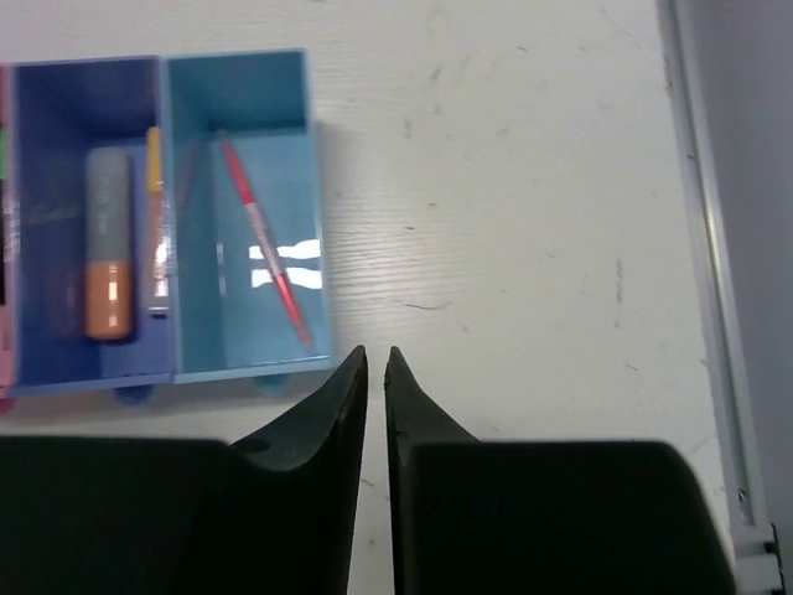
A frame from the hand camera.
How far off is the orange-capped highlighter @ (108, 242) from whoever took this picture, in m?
around 0.29 meters
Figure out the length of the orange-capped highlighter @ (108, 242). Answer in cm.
around 12 centimeters
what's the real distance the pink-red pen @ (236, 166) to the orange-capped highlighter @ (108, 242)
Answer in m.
around 0.09 meters
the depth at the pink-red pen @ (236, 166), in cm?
around 31 centimeters
